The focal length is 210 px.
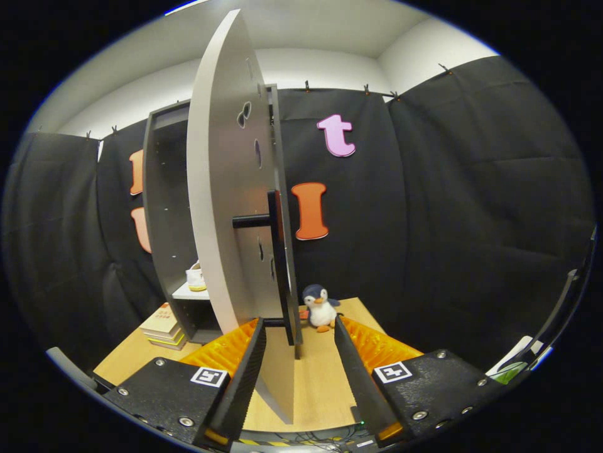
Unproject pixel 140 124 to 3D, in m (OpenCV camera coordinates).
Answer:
(-0.940, -0.709, 0.779)

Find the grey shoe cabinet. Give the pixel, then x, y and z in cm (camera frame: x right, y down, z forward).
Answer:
(164, 189), at (-40.5, -13.3, 50.5)

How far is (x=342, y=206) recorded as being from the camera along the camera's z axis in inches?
37.56

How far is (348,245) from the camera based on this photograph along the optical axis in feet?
3.191

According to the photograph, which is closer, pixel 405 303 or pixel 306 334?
pixel 306 334

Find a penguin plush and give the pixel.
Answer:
[320, 307]

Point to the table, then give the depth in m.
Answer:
(321,377), 0.438 m

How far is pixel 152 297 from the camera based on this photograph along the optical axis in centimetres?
92.3

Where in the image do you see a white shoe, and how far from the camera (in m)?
[195,277], 0.498 m

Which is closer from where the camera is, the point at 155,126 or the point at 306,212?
the point at 155,126

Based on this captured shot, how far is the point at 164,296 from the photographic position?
0.930 meters

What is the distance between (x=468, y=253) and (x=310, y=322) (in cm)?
75.0

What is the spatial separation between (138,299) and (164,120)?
1.153 m

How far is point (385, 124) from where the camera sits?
0.929 meters

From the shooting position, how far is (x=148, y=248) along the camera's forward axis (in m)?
0.888

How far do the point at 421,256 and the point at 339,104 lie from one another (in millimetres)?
991

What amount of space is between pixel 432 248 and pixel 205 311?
3.425 feet

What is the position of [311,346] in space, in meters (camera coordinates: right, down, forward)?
(0.038, 0.482, 0.610)

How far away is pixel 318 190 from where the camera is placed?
923mm

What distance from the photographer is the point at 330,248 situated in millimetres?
968

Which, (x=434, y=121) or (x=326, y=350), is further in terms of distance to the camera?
(x=434, y=121)

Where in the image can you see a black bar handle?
(276, 251)
